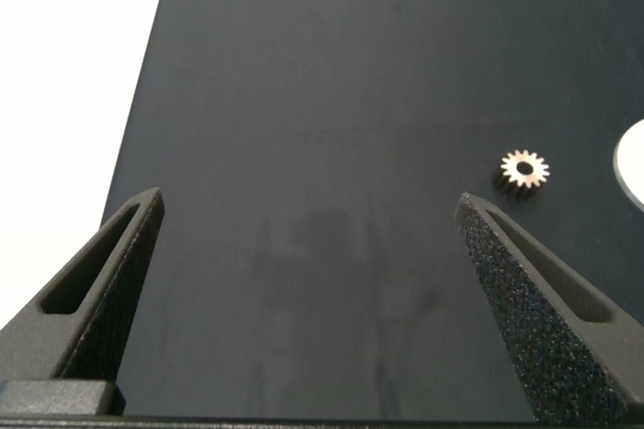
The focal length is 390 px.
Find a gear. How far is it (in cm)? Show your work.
Position in the image: (522, 173)
Opposite edges: (516, 196), (530, 154)
Span in pixels = sqrt((530 - 516)**2 + (196 - 154)**2) = 44 px
True span ~ 4.3 cm
Depth = focal length * true span / span in pixels = 390 * 4.3 / 44 = 38.1 cm
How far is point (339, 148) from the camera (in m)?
0.438
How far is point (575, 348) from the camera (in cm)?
7.4
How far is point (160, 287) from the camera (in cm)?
39.1
